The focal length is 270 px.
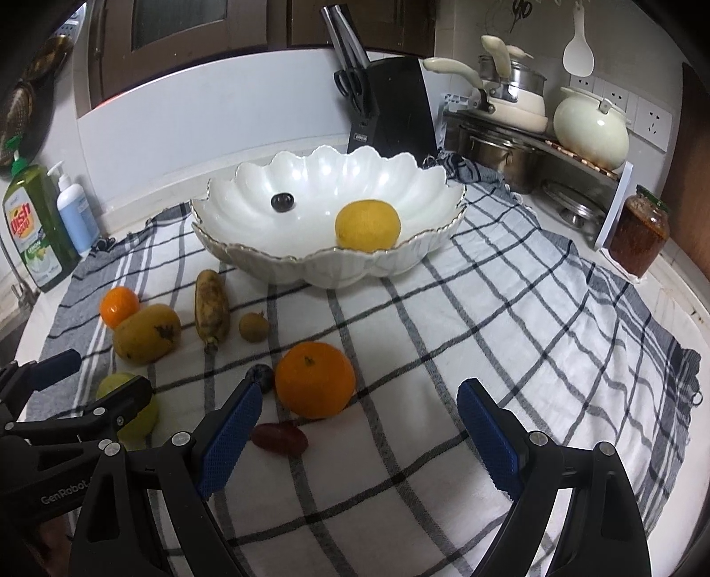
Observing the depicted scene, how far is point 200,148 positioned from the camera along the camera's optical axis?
0.366 meters

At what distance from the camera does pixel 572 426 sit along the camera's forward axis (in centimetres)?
14.5

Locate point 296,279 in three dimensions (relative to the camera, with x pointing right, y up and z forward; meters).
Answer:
(-0.046, 0.019, 0.198)

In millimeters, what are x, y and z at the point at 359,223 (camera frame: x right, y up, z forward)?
(1, 70, 227)

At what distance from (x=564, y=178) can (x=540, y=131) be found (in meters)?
0.130

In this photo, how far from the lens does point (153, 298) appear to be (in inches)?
9.08

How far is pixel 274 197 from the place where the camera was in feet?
1.045

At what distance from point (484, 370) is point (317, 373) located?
124mm

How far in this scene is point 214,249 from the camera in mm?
195

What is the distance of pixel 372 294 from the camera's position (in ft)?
0.786

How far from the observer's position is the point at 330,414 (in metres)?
0.148

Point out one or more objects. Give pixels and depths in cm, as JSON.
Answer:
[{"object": "reddish oblong fruit", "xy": [280, 437], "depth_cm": 13.6}, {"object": "yellow citrus", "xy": [368, 224], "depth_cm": 22.7}, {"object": "white scalloped bowl", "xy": [329, 261], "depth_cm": 16.8}, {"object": "grey-and-white checked cloth", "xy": [510, 337], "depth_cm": 20.7}, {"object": "small dark fruit", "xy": [282, 202], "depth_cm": 32.0}]

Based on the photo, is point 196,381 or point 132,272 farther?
point 132,272

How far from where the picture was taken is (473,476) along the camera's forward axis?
131 millimetres

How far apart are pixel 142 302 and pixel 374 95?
42.5 centimetres

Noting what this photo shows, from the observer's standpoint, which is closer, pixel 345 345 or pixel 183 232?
pixel 345 345

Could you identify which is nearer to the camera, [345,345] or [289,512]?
[289,512]

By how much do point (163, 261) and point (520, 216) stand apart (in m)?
0.496
